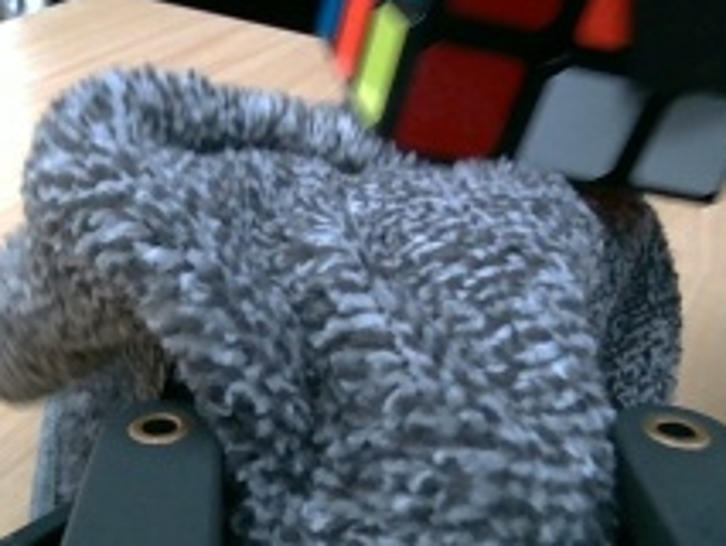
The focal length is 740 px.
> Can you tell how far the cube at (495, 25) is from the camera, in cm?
11.0cm
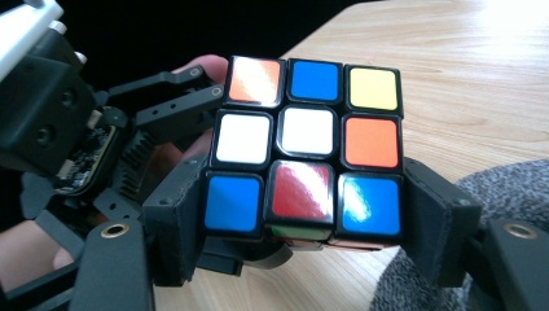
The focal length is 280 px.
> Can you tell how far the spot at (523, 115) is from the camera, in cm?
21.9cm
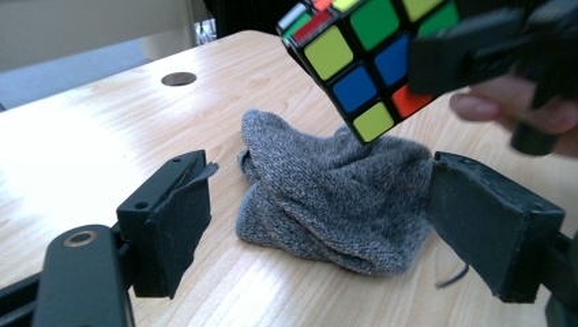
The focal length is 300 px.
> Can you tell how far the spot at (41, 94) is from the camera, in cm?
158.9cm
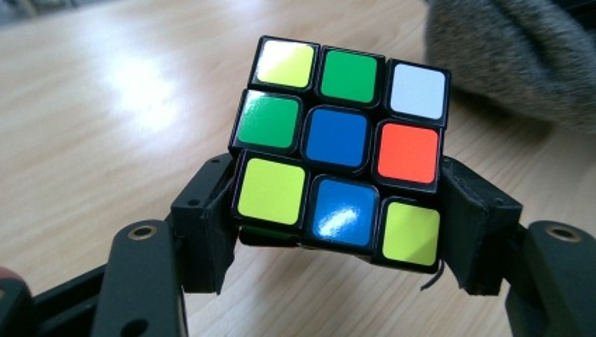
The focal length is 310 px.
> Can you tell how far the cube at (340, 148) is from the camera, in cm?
7.9cm
